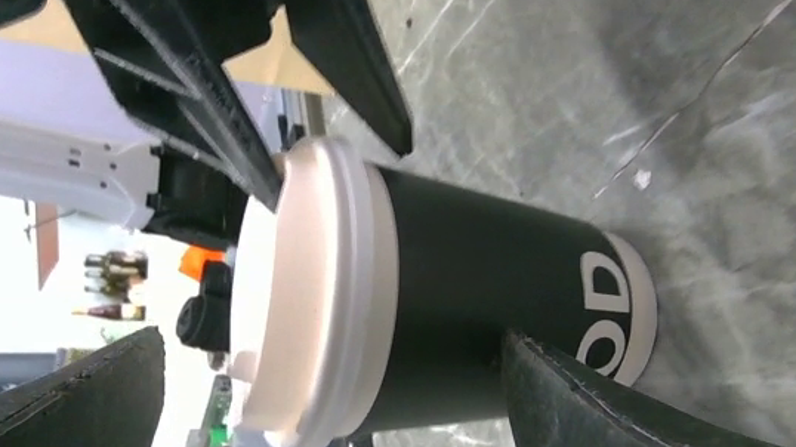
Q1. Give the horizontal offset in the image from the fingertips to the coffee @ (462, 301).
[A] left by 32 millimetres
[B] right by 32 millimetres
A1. [B] right by 32 millimetres

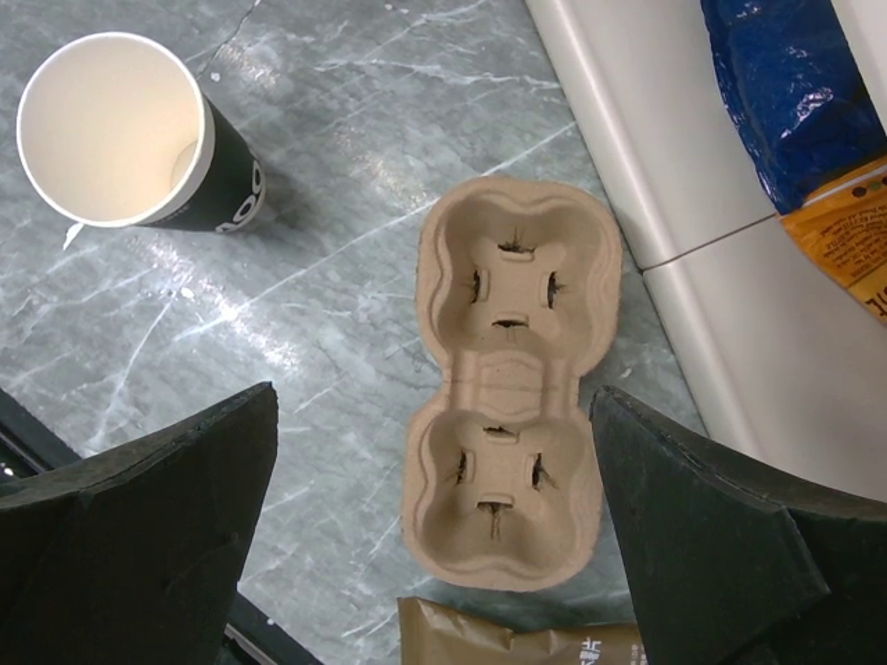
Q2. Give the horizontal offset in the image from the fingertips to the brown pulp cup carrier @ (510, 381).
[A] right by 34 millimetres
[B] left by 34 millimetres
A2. [A] right by 34 millimetres

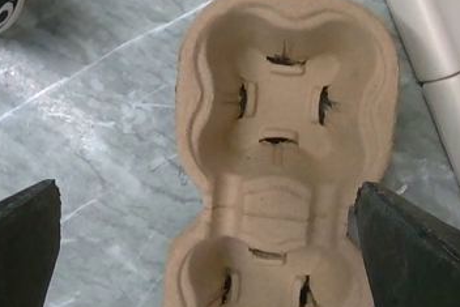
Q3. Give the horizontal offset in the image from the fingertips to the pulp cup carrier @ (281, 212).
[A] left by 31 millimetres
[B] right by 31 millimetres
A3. [B] right by 31 millimetres

